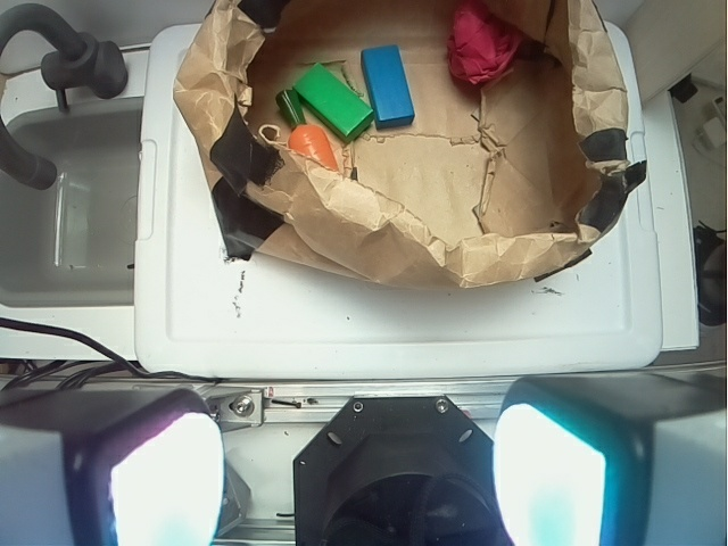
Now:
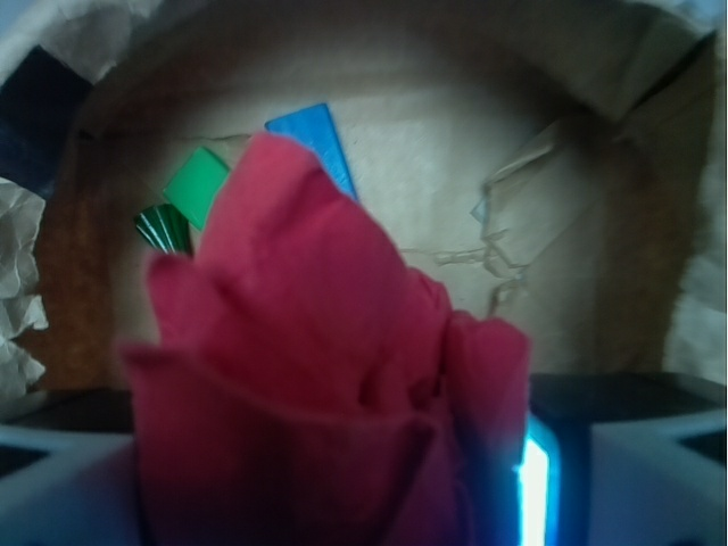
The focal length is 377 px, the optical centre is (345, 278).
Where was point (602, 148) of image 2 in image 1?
[543, 80]
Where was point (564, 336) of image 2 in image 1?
[533, 190]
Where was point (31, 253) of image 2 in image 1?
[246, 69]
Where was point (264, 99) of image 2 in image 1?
[351, 47]
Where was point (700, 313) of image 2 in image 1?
[584, 90]
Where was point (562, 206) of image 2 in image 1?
[523, 112]
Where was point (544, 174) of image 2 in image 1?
[511, 94]
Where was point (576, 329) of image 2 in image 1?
[540, 185]
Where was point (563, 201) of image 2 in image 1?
[524, 109]
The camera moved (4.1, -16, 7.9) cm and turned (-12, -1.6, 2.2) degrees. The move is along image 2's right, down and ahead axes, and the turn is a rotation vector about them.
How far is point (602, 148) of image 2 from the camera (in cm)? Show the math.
Same point in image 1: (543, 80)
Lens distortion: too large to triangulate
Depth: about 16.2 cm
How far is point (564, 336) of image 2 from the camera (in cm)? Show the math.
Same point in image 1: (533, 190)
Lens distortion: small
With the camera's turn undone = (533, 190) rotated by (12, 1.6, -2.2) degrees = (556, 91)
Disparity in y = 91 - 336 = -245 px
Pixels from centre = 91 - 278 = -187 px
Depth = (focal length * move down - pixels from centre * move ahead) / disparity = (377 * (-16) - (-187) * 7.9) / (-245) = (-6032 - (-1477.3)) / (-245) = -4554.7 / (-245) = 18.6 cm
